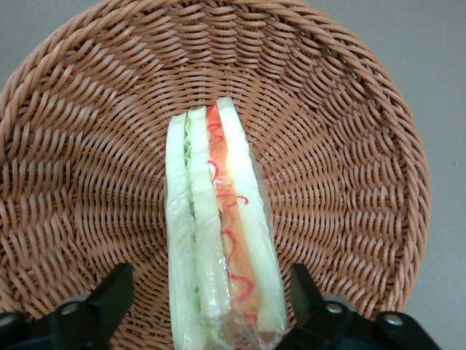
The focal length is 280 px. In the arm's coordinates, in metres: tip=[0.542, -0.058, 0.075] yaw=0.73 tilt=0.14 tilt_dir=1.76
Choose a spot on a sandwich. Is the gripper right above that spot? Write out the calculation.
Sandwich: pixel (218, 233)
Spot straight below the gripper: (214, 269)
Offset right in the picture ≈ 0.003 m
Offset up in the picture ≈ 0.030 m
Picture right, in the arm's axes = (cos(yaw), sin(yaw)) = (cos(0.73), sin(0.73)) = (0.745, 0.667)
Picture up, in the arm's axes = (-sin(yaw), cos(yaw)) = (-0.667, 0.745)
Move = offset right × picture right + offset up × picture up = 0.003 × (0.745, 0.667) + 0.030 × (-0.667, 0.745) = (-0.018, 0.024) m
New position = tip + move = (0.542, -0.058) + (-0.018, 0.024) = (0.524, -0.034) m
Length of the move = √((-0.018)² + 0.024²) = 0.030 m
Lined up (within 0.02 m)? 0.030 ≥ 0.02, so no
